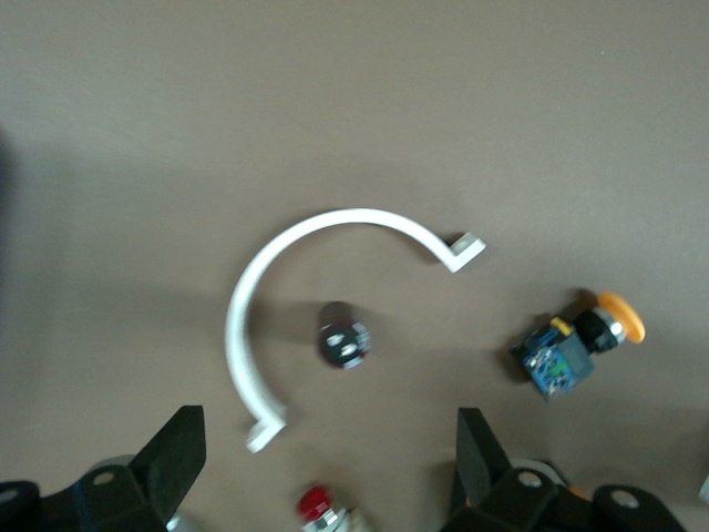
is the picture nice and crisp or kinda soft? it's kinda soft and a bit blurry, with dim, uneven light.
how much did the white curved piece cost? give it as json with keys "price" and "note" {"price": null, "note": "can't tell the price from a photo"}
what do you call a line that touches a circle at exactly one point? a tangent
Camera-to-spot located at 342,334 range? That's 24.6 centimetres.
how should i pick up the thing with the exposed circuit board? gently by its sides, avoiding the electronics
